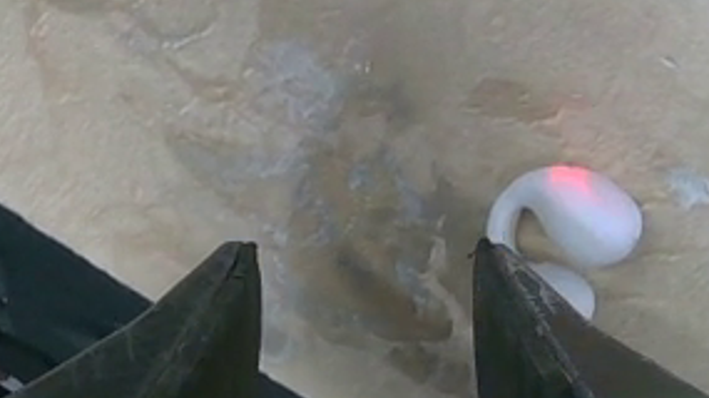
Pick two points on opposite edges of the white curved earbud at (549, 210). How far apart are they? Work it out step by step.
Actual size ≈ 2.0 cm
Opposite edges: (515, 182), (614, 262)
Size in the image = √((614 - 515)² + (262 - 182)²) = 127 px
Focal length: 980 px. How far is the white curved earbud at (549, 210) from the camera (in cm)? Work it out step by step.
Distance = focal length × actual size / size in the image = 980 × 2.0 / 127 = 15.4 cm
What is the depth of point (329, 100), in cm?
16.6
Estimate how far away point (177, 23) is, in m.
0.168
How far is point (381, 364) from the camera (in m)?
0.176
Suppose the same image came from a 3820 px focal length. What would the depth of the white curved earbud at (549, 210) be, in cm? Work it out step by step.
Distance = focal length × actual size / size in the image = 3820 × 2.0 / 127 = 60.2 cm
